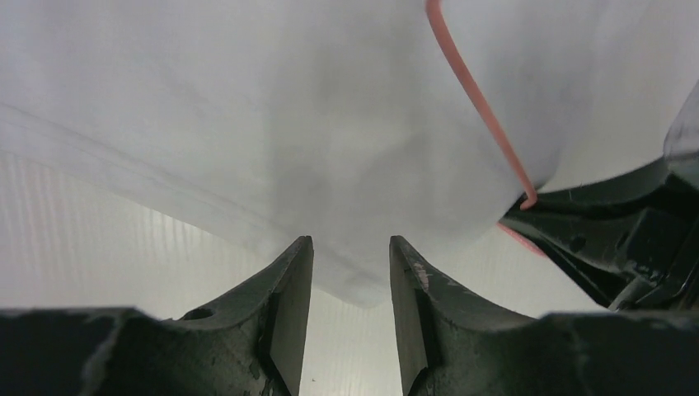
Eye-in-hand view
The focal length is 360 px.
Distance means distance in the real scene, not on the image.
Q: Between the point at x=134, y=53 and the point at x=469, y=164, what's the distance? Use a full sentence.
A: A string stretched from the point at x=134, y=53 to the point at x=469, y=164 would measure 0.196 metres.
Q: Find the distance between the point at x=519, y=140 and the point at x=354, y=67. Use a full sentence.
A: As the crow flies, the point at x=519, y=140 to the point at x=354, y=67 is 0.119 metres.
Q: How far is the point at x=627, y=50 away from the point at x=218, y=95? Use a full sentence.
A: As the crow flies, the point at x=627, y=50 to the point at x=218, y=95 is 0.267 metres.
Q: Does the point at x=218, y=95 fall at a range of less than 0.084 metres from the camera? Reply YES or NO.
A: NO
Q: Need depth of the point at x=134, y=53 from the camera. Use a full sentence.
A: From the lens, the point at x=134, y=53 is about 0.172 metres away.
